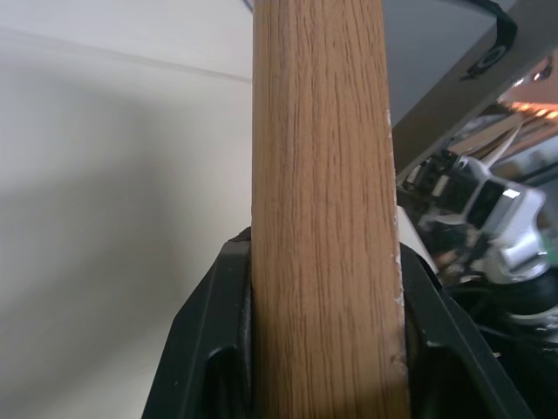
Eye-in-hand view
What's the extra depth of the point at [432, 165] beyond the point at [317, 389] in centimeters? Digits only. 23.8
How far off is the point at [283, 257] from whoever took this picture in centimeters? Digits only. 6.6
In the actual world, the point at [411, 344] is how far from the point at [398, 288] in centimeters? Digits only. 1.0
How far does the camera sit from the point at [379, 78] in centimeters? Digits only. 7.6
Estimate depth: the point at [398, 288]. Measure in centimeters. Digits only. 6.4
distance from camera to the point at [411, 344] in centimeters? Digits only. 6.2
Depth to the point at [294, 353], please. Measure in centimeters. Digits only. 6.2
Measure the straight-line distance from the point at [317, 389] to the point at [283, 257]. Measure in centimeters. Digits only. 2.4
